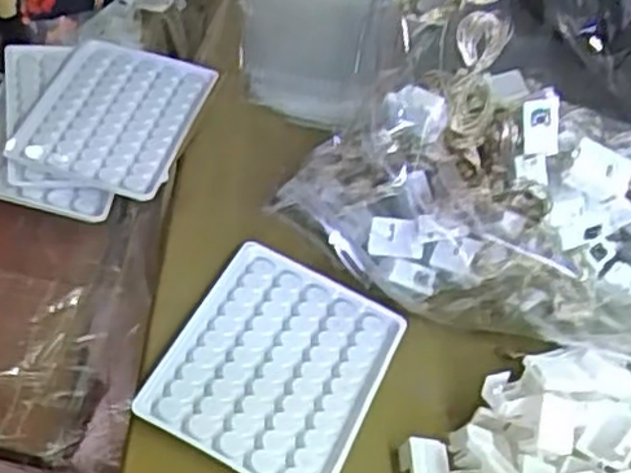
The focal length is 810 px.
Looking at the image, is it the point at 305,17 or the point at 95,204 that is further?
the point at 305,17

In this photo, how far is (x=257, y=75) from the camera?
546 millimetres

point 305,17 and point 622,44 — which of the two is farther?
point 305,17

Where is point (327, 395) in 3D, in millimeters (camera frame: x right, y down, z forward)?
(4, 76, 391)

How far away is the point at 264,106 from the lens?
1.734 ft

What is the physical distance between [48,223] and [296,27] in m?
0.236

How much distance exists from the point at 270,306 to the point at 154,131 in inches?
5.66

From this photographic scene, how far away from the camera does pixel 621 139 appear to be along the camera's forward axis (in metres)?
0.438

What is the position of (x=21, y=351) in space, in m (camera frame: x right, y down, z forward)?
(-0.156, 0.061, 0.406)

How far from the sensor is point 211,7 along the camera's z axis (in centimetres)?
61.3

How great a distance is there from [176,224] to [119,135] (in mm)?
74

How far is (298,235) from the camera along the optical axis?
0.448 meters

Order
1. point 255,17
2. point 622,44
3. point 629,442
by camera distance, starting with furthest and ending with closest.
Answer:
point 255,17 > point 622,44 > point 629,442

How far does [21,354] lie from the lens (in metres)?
0.404

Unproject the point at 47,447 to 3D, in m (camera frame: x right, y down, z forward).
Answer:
(-0.132, 0.105, 0.378)

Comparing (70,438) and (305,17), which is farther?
(305,17)

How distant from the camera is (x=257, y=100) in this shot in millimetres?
537

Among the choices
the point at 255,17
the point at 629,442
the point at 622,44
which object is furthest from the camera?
the point at 255,17

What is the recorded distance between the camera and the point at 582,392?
0.398 meters

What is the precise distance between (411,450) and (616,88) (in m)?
0.200

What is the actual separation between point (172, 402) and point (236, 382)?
3.4cm

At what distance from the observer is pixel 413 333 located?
0.434 metres
